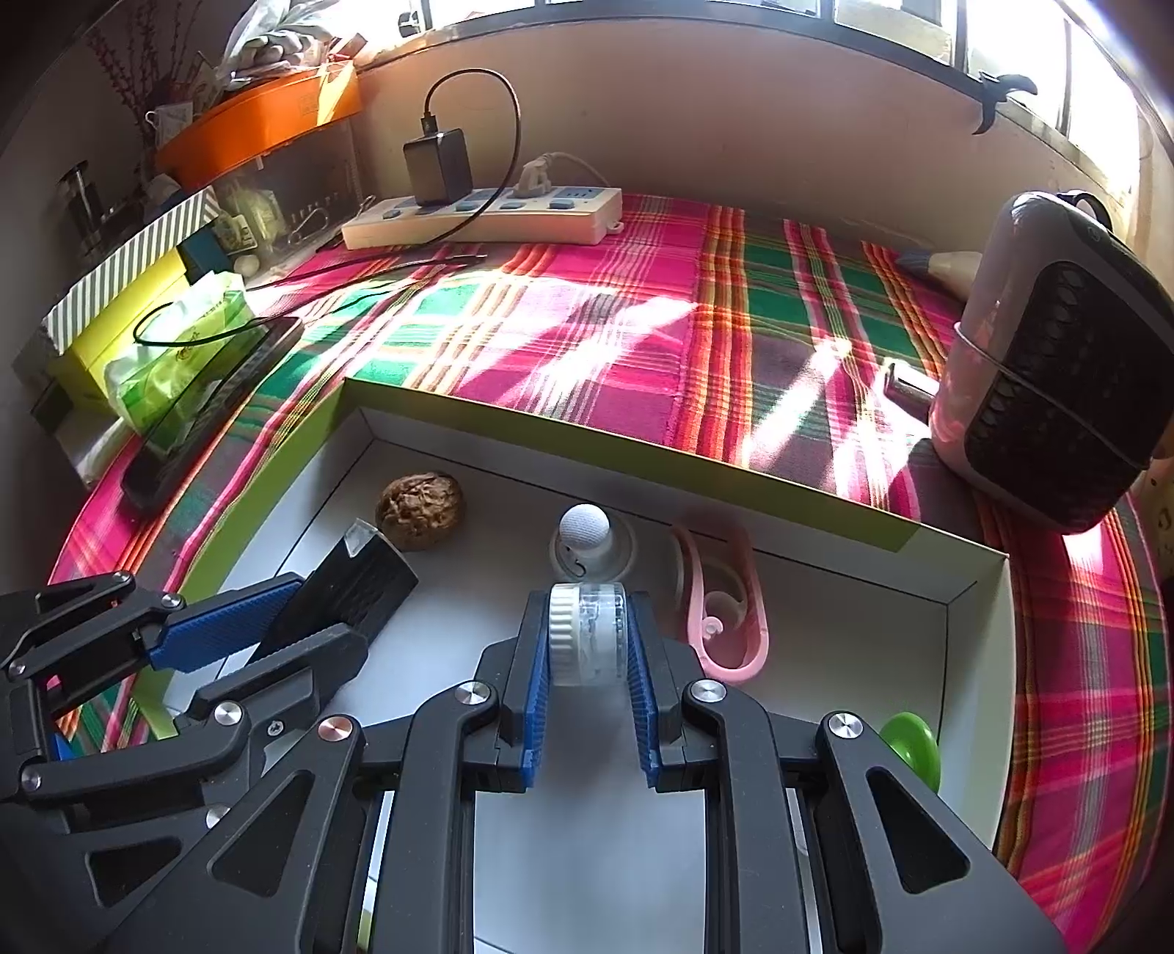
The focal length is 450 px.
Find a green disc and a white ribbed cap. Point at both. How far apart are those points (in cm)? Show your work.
Green disc: at (914, 748), depth ~ 7.7 cm
White ribbed cap: at (587, 635), depth ~ 10.1 cm
Offset across the image ~ 8.8 cm
Depth offset = 10.1 - 7.7 = 2.4 cm
Total distance = sqrt(offset across the image**2 + depth offset**2) = sqrt(8.8**2 + 2.4**2) = 9.1 cm
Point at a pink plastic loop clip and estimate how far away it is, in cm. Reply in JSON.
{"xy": [726, 616], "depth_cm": 11.6}
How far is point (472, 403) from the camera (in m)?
0.139
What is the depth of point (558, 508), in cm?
15.3
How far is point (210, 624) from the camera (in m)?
0.092
